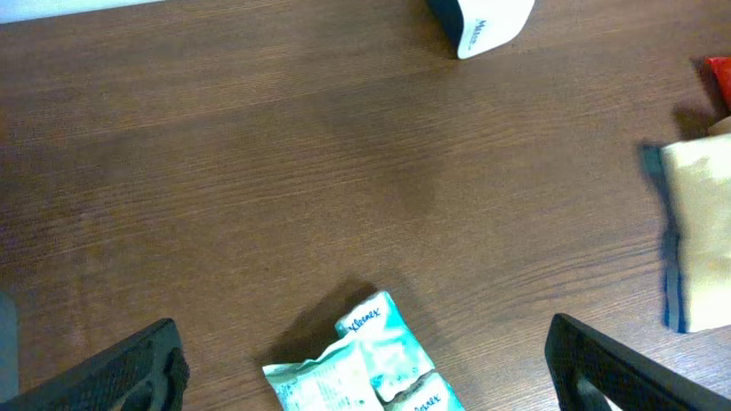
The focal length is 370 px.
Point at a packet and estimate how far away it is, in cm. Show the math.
Position in the image: (394, 354)
Edge pixels: (358, 306), (409, 385)
Span in the image = sqrt((409 - 358)^2 + (385 - 306)^2) = 94 px
Real span ≈ 7.5 cm
Depth = focal length * real span / span in the image = 370 * 7.5 / 94 = 29.5 cm
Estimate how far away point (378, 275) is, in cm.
34.6
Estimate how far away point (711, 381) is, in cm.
34.5
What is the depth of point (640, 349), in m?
0.348
